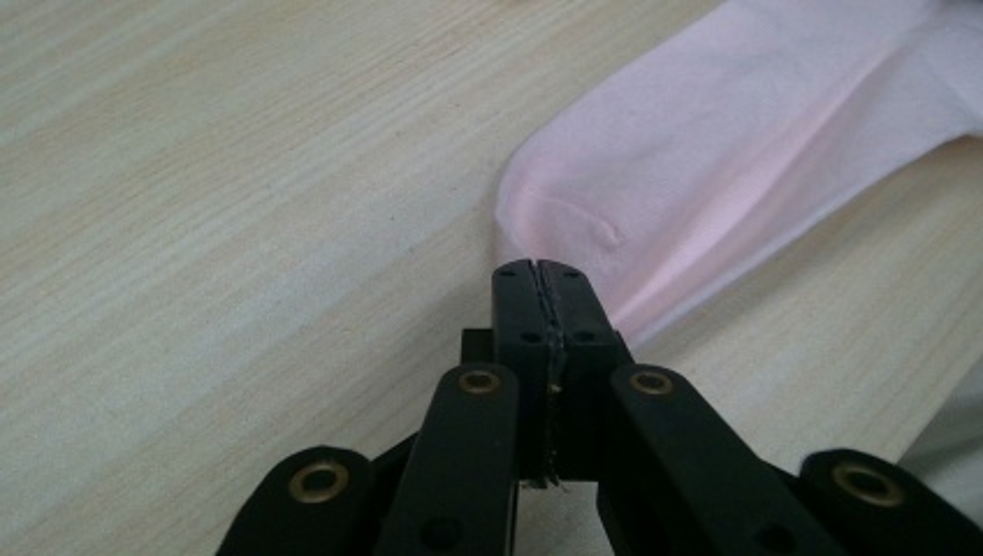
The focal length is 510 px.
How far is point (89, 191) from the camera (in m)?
0.117
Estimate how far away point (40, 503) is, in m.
0.098
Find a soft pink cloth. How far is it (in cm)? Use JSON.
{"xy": [801, 96], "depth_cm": 13.7}
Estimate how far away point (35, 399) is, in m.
0.103
